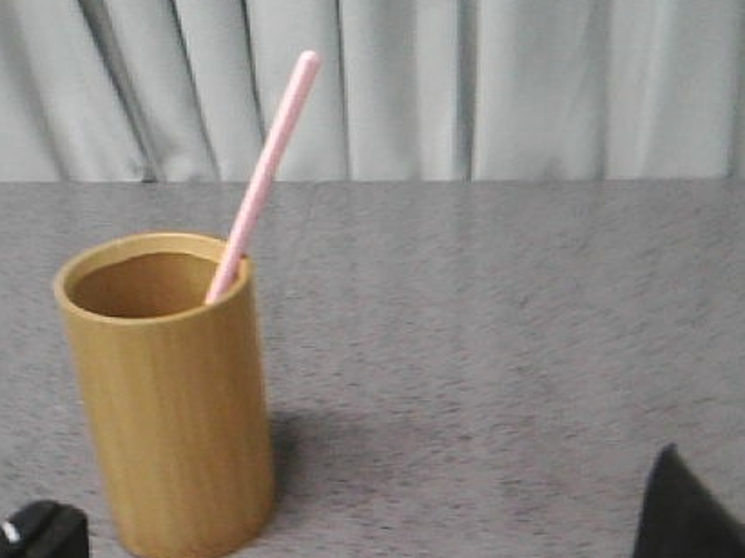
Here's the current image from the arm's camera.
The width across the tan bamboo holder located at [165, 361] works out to 0.08 metres.
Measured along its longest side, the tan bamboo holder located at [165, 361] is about 0.15 metres.
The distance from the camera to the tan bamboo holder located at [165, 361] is 0.35 metres.
